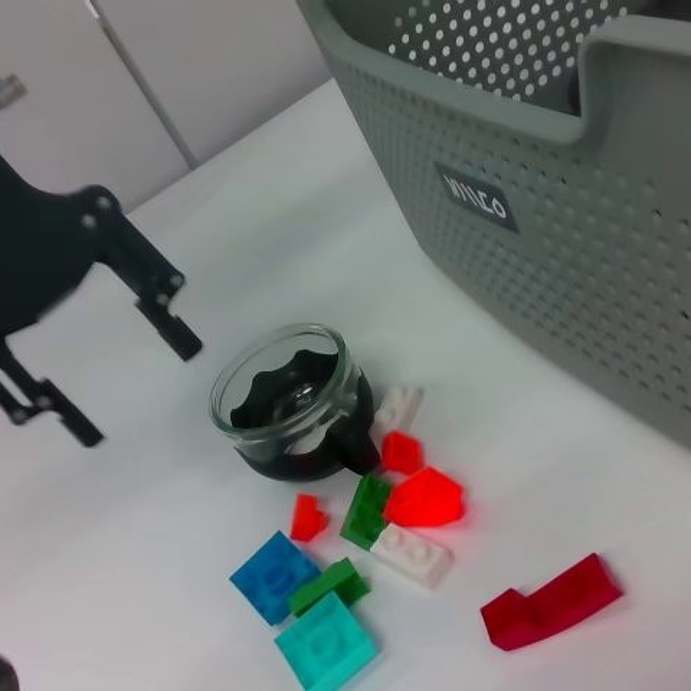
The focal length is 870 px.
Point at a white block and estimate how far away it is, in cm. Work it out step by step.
Location: (411, 554)
Edges: (377, 538), (445, 573)
Span in the image = sqrt((445 - 377)**2 + (573 - 538)**2) = 76 px
Physical span ~ 3.3 cm
Distance from the camera = focal length * physical span / span in the image = 870 * 3.3 / 76 = 37.8 cm
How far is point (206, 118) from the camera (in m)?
0.784
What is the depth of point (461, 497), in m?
0.374
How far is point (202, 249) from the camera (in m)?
0.670
